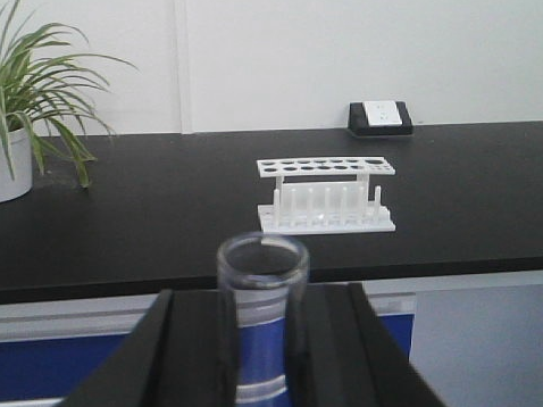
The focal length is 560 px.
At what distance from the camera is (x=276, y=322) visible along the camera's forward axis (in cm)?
10.2

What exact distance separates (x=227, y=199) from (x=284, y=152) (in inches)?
11.60

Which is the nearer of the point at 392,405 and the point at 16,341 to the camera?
the point at 392,405

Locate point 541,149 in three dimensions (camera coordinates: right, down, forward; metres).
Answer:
(0.616, -0.124, 1.304)

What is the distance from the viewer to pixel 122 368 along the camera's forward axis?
0.277 feet

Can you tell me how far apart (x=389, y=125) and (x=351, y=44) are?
0.730 feet

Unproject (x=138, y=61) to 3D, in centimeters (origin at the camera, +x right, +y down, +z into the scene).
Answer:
(-32.2, -34.1, 133.7)

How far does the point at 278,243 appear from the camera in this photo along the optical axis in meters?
0.11

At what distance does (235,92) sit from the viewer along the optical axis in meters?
1.40

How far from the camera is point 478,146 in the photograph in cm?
132.9

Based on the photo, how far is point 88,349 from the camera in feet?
2.69

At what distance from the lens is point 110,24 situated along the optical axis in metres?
1.30

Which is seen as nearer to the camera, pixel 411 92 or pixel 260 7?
pixel 260 7

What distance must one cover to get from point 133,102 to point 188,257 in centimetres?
68.8

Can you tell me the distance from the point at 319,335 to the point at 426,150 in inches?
49.59

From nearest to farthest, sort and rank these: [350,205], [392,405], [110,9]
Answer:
[392,405] → [350,205] → [110,9]

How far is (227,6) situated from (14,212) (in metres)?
0.69

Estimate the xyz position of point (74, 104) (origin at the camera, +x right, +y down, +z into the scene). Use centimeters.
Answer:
(-45.7, -23.1, 128.9)

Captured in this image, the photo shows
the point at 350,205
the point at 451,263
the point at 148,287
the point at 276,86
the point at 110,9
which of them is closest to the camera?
the point at 148,287

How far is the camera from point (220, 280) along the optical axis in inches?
4.25

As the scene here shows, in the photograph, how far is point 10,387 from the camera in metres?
0.83

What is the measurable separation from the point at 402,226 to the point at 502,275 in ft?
0.54

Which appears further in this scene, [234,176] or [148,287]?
[234,176]
